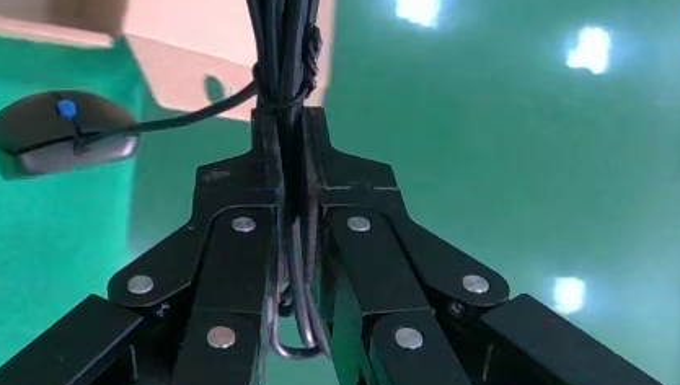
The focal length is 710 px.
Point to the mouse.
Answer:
(61, 132)

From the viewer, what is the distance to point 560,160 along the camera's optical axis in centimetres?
84.6

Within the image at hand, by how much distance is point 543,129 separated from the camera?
82.1 centimetres

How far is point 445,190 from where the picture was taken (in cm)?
72.3

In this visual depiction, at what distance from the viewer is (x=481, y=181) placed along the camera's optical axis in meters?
0.757

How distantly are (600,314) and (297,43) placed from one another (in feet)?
2.814

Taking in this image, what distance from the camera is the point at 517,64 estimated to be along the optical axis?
0.784 meters

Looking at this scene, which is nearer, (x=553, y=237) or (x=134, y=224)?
(x=134, y=224)

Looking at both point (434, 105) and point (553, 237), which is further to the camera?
point (553, 237)

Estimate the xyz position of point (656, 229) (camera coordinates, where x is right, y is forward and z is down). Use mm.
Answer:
(409, 997, 45)

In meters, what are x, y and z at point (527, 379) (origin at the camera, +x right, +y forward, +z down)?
(0.024, 0.099, 0.024)

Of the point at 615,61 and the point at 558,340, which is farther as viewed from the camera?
the point at 615,61

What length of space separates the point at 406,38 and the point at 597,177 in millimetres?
355

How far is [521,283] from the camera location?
2.667 feet

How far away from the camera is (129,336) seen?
0.094m

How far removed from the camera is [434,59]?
2.289ft

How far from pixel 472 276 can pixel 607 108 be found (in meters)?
0.856

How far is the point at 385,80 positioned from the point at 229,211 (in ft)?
1.806
